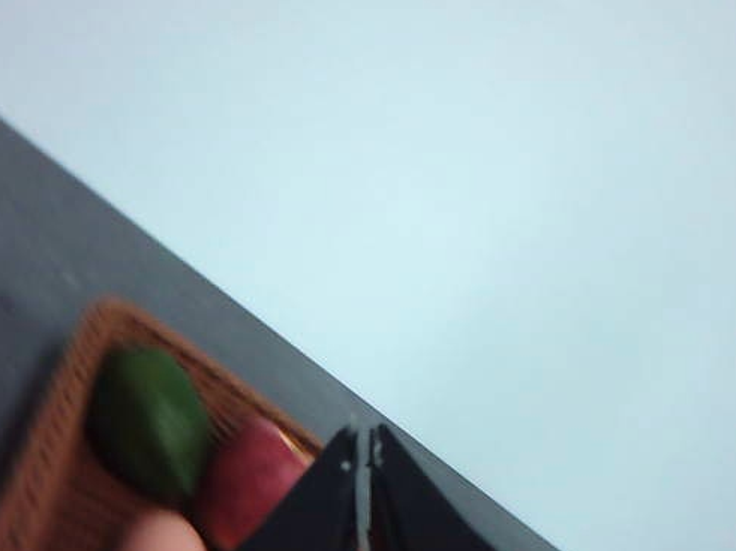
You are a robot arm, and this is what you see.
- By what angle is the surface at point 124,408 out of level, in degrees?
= 81
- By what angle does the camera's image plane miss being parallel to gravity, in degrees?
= 8
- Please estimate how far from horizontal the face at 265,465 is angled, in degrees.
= 54
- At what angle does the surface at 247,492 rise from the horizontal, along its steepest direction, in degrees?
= 75
